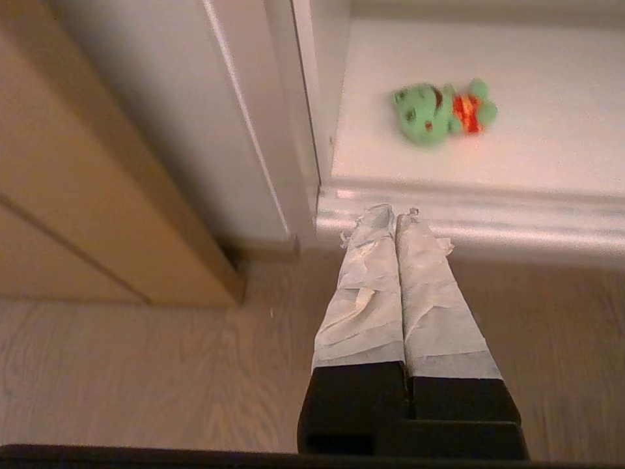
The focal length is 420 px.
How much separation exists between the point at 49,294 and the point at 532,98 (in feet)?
3.070

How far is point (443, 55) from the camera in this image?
848 millimetres

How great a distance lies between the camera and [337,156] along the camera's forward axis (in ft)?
2.503

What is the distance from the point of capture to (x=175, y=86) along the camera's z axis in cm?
43.1

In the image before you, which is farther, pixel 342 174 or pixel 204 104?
pixel 342 174

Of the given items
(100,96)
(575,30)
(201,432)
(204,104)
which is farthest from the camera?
(575,30)

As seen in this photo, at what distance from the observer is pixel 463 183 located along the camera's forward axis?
712 millimetres

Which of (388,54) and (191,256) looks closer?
(191,256)

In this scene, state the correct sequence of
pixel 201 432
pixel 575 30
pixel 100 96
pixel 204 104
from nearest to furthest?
1. pixel 100 96
2. pixel 204 104
3. pixel 201 432
4. pixel 575 30

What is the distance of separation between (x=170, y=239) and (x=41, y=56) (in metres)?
0.237

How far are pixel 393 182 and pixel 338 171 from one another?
0.322 ft

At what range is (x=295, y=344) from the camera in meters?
0.695

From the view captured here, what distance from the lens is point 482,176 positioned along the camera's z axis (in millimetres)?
715

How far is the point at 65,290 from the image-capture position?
2.346 feet

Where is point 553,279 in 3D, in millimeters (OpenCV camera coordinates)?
(417, 78, 694)

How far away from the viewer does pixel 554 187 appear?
2.268 ft

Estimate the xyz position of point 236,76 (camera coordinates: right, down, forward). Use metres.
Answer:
(-0.073, -0.153, 0.419)

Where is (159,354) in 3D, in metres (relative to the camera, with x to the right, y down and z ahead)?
(-0.250, 0.198, 0.714)

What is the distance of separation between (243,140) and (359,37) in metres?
0.533

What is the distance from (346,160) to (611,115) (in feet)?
1.665

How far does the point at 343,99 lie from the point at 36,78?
1.982 ft

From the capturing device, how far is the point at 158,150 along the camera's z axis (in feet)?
1.719

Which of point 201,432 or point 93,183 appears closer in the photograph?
point 93,183
